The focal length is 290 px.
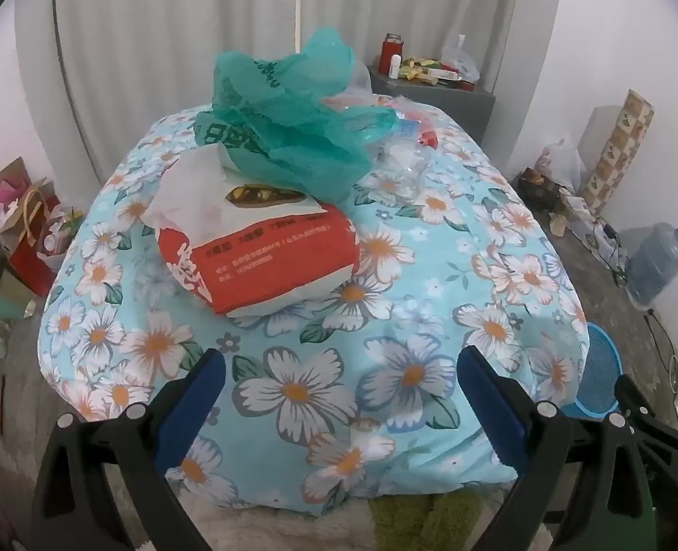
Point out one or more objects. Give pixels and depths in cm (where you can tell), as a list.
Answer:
- blue mesh waste basket [600,372]
- crumpled green plastic bag [289,127]: 22.1 cm
- flowered blue cloth [388,273]: 24.4 cm

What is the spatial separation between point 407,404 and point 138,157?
50.5 cm

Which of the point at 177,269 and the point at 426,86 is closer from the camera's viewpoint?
the point at 177,269

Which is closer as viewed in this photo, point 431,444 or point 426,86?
point 431,444

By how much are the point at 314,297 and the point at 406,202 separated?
155 mm

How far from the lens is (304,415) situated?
0.548ft

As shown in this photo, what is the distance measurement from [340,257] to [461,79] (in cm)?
128.8

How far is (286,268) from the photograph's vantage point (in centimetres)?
19.6

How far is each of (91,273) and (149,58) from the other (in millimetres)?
1236

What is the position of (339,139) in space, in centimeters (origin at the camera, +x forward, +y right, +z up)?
(21.2, 0.0, 10.6)

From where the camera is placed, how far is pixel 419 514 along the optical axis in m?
0.15

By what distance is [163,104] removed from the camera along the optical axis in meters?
1.00

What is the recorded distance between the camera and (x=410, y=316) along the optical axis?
220 mm

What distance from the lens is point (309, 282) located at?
0.20 m

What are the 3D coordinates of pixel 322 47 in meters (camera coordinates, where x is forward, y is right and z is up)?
(0.194, -0.014, 0.195)

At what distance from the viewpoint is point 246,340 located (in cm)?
20.0

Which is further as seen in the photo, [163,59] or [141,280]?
[163,59]

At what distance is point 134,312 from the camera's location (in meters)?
0.20
